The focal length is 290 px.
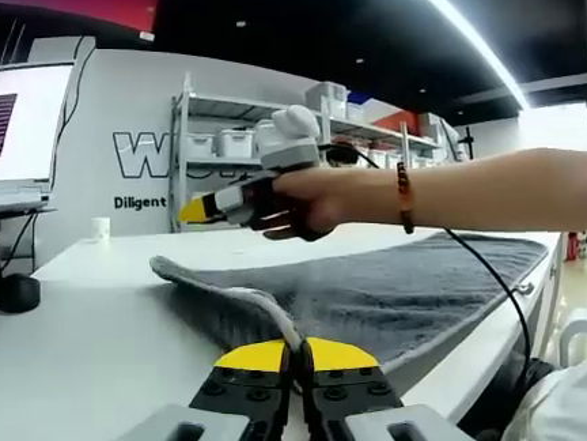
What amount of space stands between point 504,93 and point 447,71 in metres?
1.36

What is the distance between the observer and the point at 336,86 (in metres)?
3.06

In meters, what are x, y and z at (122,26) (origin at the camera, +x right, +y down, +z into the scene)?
(-0.301, -0.338, 0.353)

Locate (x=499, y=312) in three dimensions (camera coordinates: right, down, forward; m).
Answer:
(0.204, 0.092, 0.221)

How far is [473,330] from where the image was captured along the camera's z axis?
0.654ft

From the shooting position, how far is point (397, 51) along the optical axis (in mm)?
2995

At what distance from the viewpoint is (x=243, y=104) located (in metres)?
2.48

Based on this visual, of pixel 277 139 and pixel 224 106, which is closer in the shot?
pixel 277 139

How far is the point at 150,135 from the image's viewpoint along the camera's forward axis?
8.214ft

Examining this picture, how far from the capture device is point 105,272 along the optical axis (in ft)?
1.39

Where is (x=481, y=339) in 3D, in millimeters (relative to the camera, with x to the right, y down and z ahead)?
(151, 97, 181)

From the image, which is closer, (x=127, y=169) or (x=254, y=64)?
(x=127, y=169)

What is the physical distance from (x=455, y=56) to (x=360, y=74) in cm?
139.8

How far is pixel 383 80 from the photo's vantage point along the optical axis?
369.5 cm

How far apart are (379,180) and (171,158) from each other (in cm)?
274.8

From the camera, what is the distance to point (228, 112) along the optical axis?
2.65m

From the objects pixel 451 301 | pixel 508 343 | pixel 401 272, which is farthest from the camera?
pixel 401 272

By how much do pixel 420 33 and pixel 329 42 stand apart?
1107 mm

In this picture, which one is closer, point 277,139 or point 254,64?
point 277,139

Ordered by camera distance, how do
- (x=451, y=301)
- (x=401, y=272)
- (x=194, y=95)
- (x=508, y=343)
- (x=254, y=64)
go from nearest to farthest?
1. (x=508, y=343)
2. (x=451, y=301)
3. (x=401, y=272)
4. (x=194, y=95)
5. (x=254, y=64)

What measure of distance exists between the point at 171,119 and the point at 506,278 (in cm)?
299.0

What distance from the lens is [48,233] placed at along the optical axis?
1.85 metres

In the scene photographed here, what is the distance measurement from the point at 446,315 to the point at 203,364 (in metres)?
0.21
